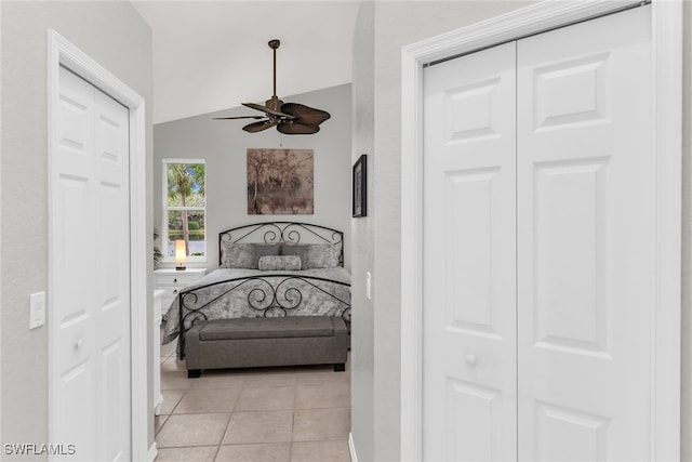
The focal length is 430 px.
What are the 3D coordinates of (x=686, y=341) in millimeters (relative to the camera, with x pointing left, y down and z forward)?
(-878, 285, 1118)

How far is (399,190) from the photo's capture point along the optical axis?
1.67 metres

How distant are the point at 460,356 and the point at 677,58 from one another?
1.11 meters

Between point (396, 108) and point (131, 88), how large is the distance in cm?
143

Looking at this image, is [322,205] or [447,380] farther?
[322,205]

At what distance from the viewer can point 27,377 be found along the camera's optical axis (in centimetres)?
140

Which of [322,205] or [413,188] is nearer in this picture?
[413,188]

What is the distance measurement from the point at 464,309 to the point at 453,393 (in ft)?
1.06

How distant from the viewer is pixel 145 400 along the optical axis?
2381 mm

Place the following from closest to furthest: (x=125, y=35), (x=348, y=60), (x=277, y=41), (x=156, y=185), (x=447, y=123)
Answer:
1. (x=447, y=123)
2. (x=125, y=35)
3. (x=277, y=41)
4. (x=348, y=60)
5. (x=156, y=185)

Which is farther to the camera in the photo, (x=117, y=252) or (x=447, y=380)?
(x=117, y=252)

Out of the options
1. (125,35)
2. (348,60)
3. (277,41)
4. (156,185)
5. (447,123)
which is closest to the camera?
(447,123)

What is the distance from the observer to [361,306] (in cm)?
223

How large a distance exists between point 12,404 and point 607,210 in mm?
1893

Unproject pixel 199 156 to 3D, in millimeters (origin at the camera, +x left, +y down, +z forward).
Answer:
(2054, -1046, 6074)

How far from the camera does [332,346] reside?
3.86 meters

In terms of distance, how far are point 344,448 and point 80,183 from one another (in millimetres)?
2026

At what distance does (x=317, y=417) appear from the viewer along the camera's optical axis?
301 centimetres

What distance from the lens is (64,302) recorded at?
5.57 ft

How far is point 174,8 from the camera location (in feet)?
8.18

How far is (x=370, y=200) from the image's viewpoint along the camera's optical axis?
189cm

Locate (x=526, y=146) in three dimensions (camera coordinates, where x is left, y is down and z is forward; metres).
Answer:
(-0.59, -0.28, 1.42)

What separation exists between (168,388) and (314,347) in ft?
4.04
